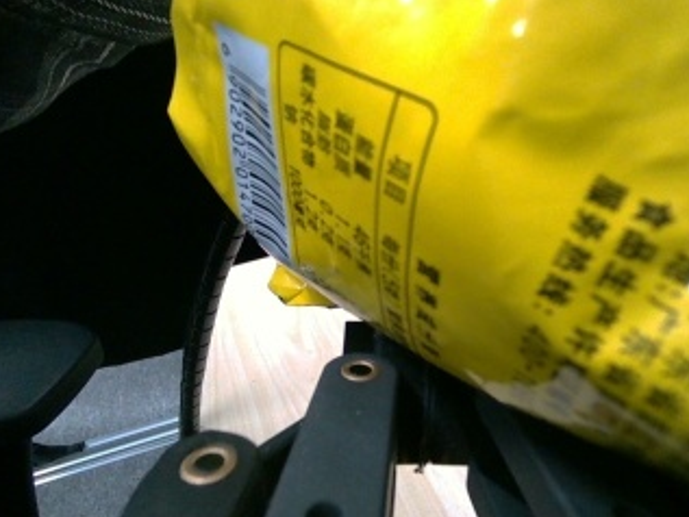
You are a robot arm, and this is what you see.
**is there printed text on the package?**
Yes, there is.

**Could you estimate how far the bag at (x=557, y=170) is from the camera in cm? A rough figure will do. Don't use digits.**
four centimetres

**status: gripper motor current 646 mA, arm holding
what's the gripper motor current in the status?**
The gripper motor current is 646 mA.

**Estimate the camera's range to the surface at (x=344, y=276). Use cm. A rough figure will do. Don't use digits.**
seven centimetres

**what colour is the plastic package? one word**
Yellow

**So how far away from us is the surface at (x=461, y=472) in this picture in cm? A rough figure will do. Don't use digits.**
twenty-two centimetres

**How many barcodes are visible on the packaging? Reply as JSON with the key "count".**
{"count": 1}

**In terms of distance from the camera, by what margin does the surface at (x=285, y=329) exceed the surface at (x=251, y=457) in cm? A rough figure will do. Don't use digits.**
twenty-nine centimetres

